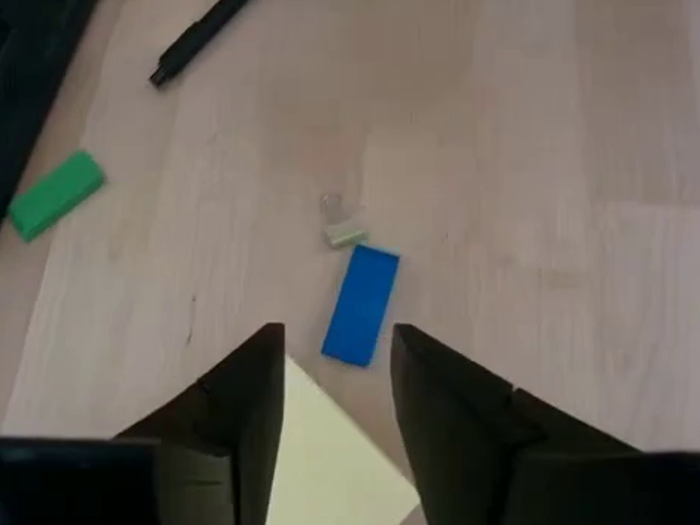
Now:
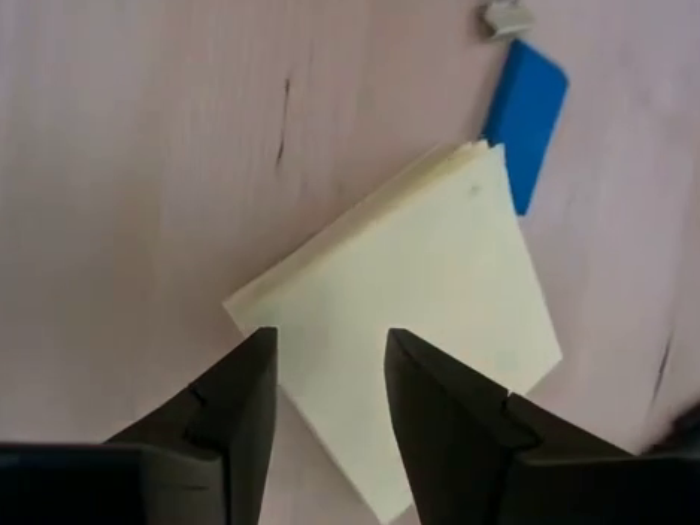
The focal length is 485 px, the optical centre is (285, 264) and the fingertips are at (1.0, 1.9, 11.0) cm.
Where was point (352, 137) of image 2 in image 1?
[236, 324]
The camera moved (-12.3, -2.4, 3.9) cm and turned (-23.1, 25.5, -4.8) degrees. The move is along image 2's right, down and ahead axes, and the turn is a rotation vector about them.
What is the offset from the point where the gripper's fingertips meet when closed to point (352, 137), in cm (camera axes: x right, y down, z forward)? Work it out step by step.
In image 1: (236, 324)
Lens distortion: small
Corrected for the turn = (236, 324) rotated by (23.1, -25.5, 4.8) degrees = (-16, 98)
Shift in x = -16 - 352 = -368 px
Pixels from centre = -16 - 285 = -301 px
Depth = (focal length * move right - pixels from centre * move ahead) / shift = (485 * (-12.3) - (-301) * 3.9) / (-368) = (-5965.5 - (-1173.9)) / (-368) = -4791.6 / (-368) = 13.0 cm
Right of the camera = (x - centre x) * depth / focal length = (352 - 285) * 13.0 / 485 = 1.8 cm
Down from the camera = (y - centre y) * depth / focal length = (137 - 264) * 13.0 / 485 = -3.4 cm
From the fingertips = (right, down, depth) - fingertips = (1.8, -3.4, 13.0) - (1.0, 1.9, 11.0) = (0.8, -5.3, 2.0) cm
Is that point where the fingertips would close? no
